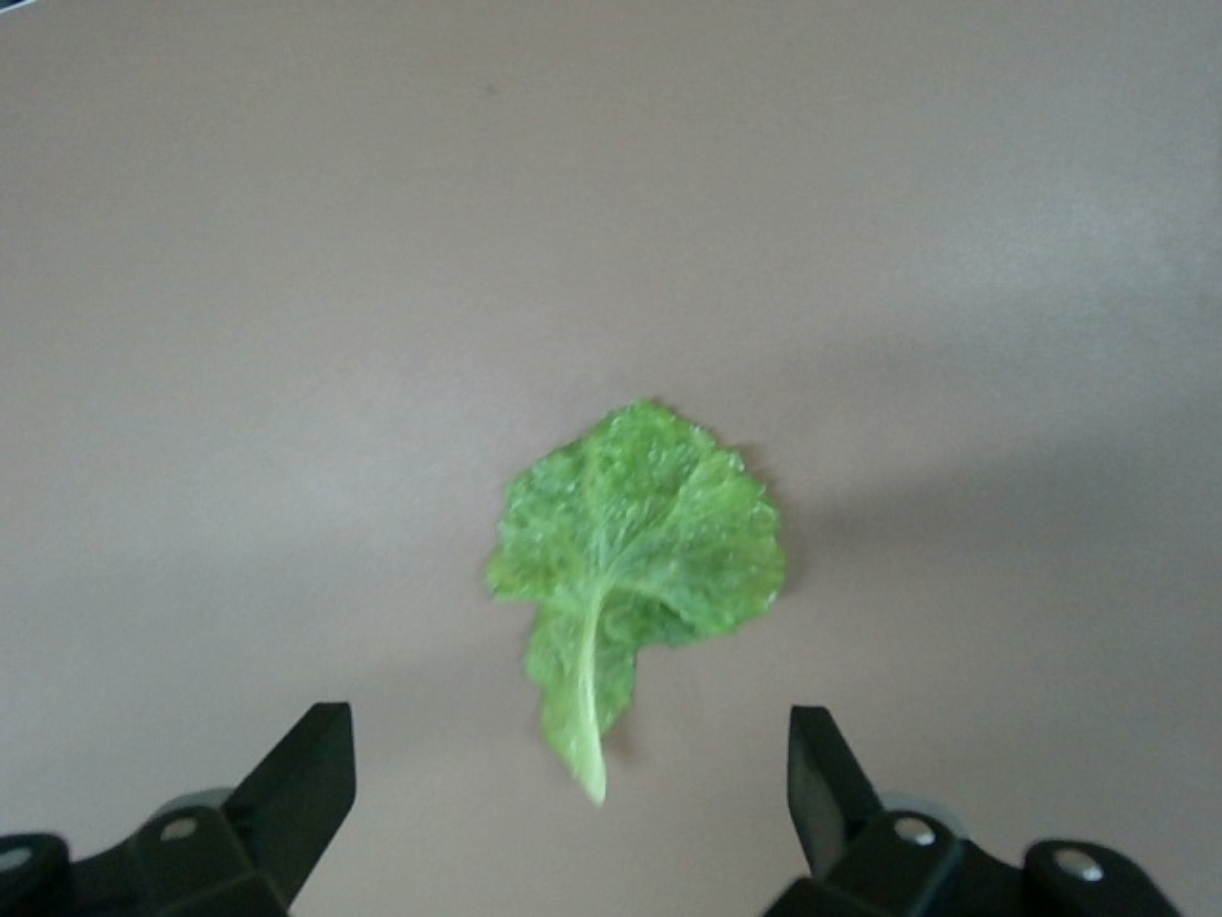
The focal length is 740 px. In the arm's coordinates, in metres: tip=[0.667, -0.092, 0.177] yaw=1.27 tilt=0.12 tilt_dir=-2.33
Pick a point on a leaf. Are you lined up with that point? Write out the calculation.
Leaf: pixel (638, 533)
Going straight down, the gripper lands at: (633, 594)
Offset right in the image ≈ 0.003 m
Offset up in the image ≈ 0.027 m
Image right, in the arm's axes = (cos(yaw), sin(yaw)) = (cos(1.27), sin(1.27)) = (0.296, 0.955)
Image up, in the arm's axes = (-sin(yaw), cos(yaw)) = (-0.955, 0.296)
Move = offset right × image right + offset up × image up = 0.003 × (0.296, 0.955) + 0.027 × (-0.955, 0.296) = (-0.025, 0.011) m
New position = tip + move = (0.667, -0.092) + (-0.025, 0.011) = (0.642, -0.081) m
Length of the move = √((-0.025)² + 0.011²) = 0.027 m
Lined up (within 0.02 m)? 0.027 ≥ 0.02, so no
